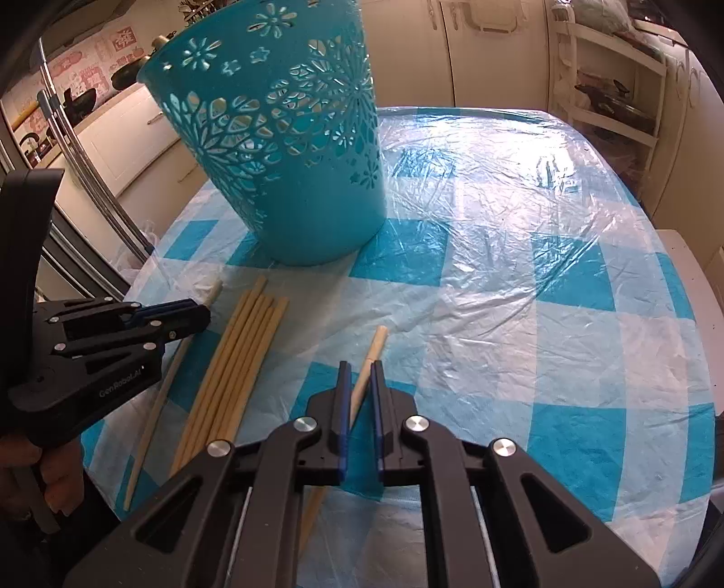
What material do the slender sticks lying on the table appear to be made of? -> Wood or bamboo
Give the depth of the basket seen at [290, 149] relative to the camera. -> Its depth is about 10.9 cm.
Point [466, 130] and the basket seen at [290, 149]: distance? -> About 23.3 cm apart.
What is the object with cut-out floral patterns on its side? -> A teal basket or bin
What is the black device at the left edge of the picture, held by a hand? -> A hand-held gripper
